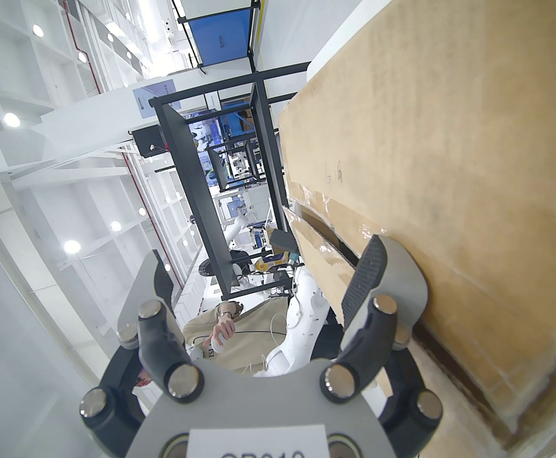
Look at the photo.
Seen from the camera, the spot at 382,299 lies at a depth of 0.07 meters.
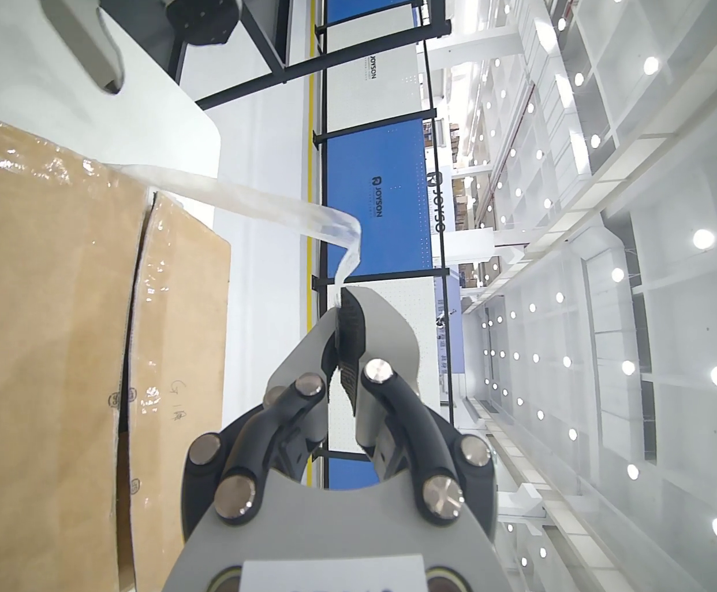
Seen from the camera, the spot at 400,33 lies at a depth of 0.53 meters.
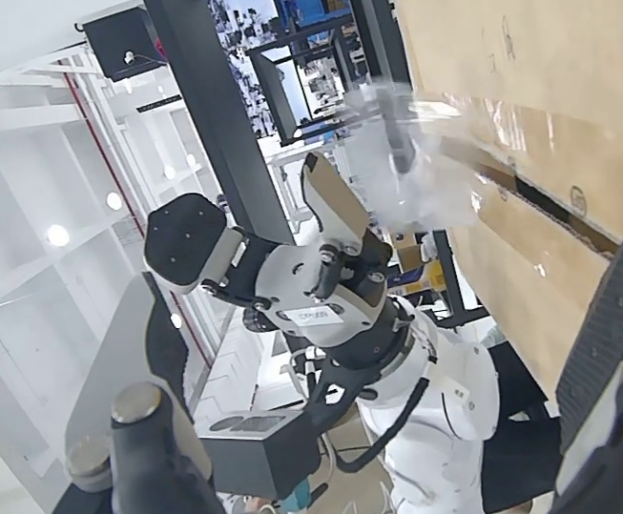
Seen from the camera, the spot at 14,256 lies at a depth of 4.61 meters.
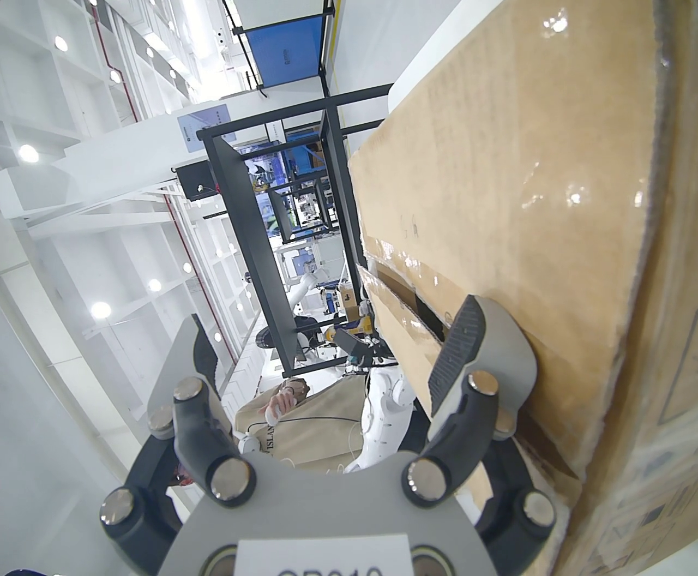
Seen from the camera, the spot at 420,146 lies at a depth of 0.13 meters.
